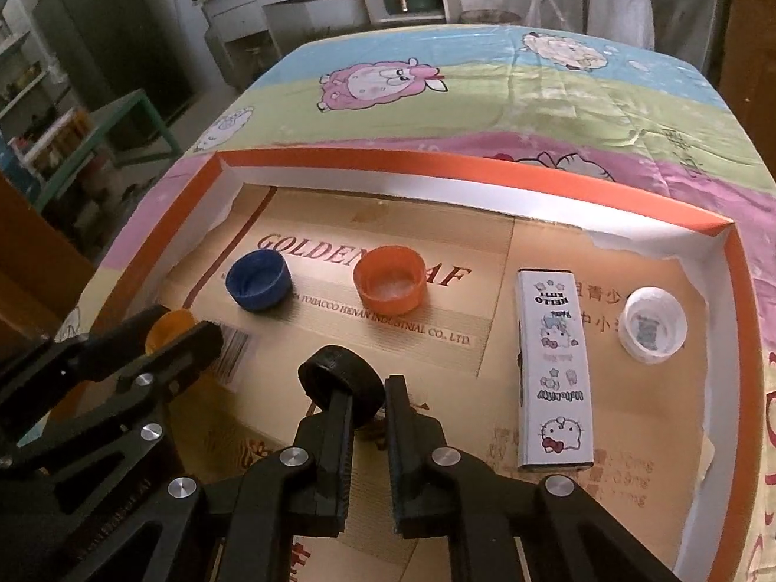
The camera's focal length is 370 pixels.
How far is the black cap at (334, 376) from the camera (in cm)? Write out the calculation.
Actual size ≈ 2.8 cm
Opposite edges: (311, 356), (376, 414)
Apparent size = sqrt((376 - 311)^2 + (414 - 356)^2) = 87 px
Depth = focal length * actual size / apparent size = 370 * 2.8 / 87 = 11.9 cm
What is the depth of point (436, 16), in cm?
116.0
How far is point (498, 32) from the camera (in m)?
0.315
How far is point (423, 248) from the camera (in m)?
0.168
